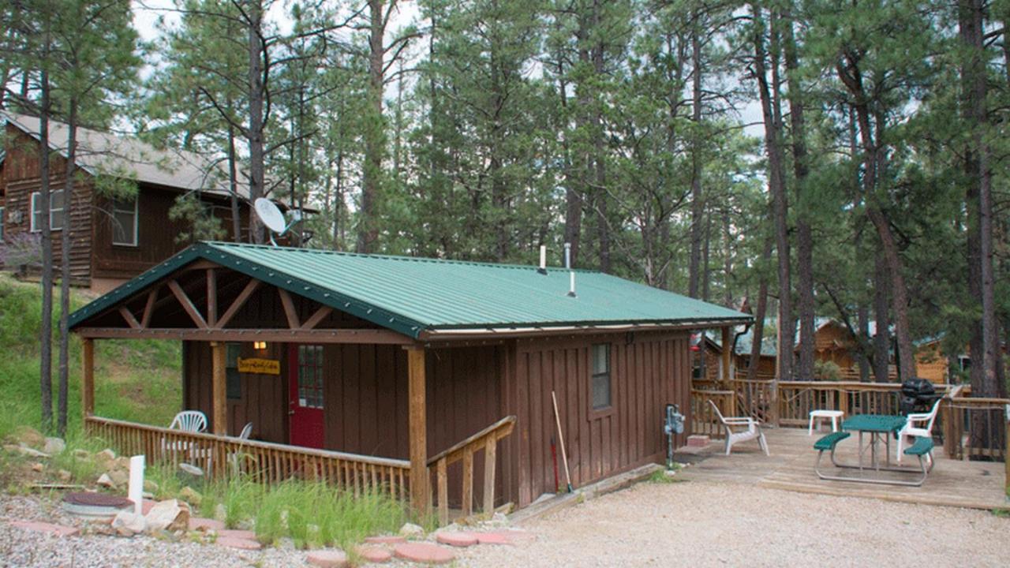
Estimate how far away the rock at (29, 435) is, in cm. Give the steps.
Endpoints: (15, 431), (44, 442)
Physical size ≈ 34.0 cm
Apparent size = sqrt((44 - 15)^2 + (442 - 431)^2) = 31 px
Focal length ≈ 790 px
Depth = focal length * physical size / apparent size = 790 * 34.0 / 31 = 866.5 cm
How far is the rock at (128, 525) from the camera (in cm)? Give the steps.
Endpoints: (111, 523), (146, 523)
Physical size ≈ 23.6 cm
Apparent size = 146 - 111 = 35 px
Depth = focal length * physical size / apparent size = 790 * 23.6 / 35 = 532.7 cm
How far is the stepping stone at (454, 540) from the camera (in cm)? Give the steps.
Endpoints: (435, 538), (477, 540)
Physical size ≈ 32.1 cm
Apparent size = sqrt((477 - 435)^2 + (540 - 538)^2) = 42 px
Depth = focal length * physical size / apparent size = 790 * 32.1 / 42 = 603.8 cm
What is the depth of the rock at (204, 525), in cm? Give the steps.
Endpoints: (188, 523), (224, 526)
Physical size ≈ 26.6 cm
Apparent size = sqrt((224 - 188)^2 + (526 - 523)^2) = 36 px
Depth = focal length * physical size / apparent size = 790 * 26.6 / 36 = 583.7 cm
